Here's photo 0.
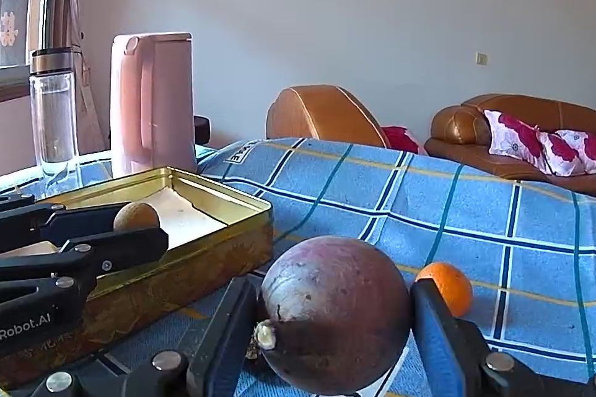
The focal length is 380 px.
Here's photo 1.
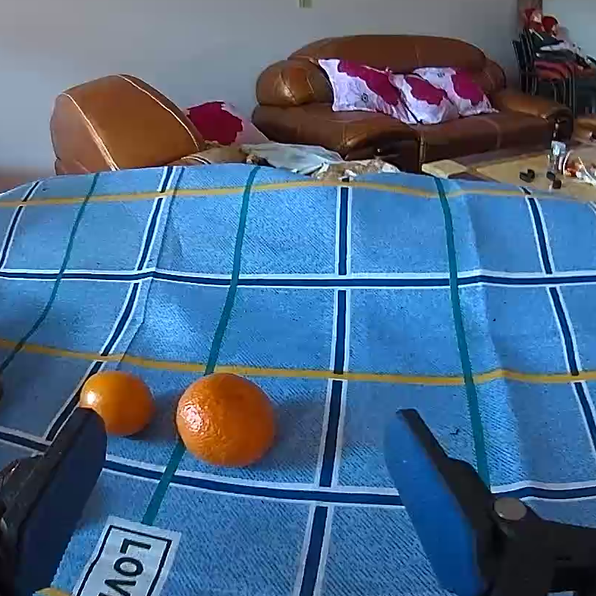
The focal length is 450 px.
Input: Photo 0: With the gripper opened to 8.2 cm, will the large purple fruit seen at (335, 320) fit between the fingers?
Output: yes
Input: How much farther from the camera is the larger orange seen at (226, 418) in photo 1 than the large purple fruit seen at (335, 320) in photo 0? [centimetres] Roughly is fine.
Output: 10 cm
